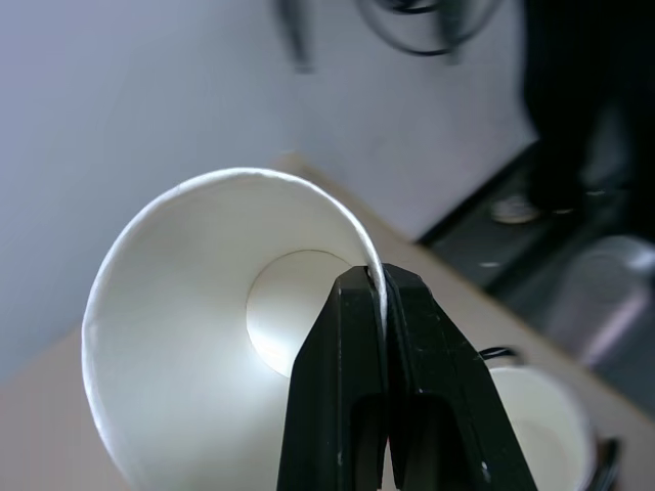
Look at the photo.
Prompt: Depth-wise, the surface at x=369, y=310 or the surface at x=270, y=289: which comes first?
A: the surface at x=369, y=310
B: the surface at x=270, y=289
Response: A

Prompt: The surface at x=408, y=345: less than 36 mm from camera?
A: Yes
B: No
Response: B

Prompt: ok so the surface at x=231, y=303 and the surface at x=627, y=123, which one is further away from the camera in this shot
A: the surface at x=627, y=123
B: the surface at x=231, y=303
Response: A

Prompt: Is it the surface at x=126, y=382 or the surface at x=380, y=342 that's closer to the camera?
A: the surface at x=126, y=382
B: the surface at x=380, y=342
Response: B

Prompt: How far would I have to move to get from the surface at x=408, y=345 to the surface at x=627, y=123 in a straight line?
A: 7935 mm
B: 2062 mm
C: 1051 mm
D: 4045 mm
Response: C

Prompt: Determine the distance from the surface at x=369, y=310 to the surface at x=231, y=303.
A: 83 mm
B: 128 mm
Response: A

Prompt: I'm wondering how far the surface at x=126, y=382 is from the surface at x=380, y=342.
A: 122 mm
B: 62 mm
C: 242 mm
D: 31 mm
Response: B

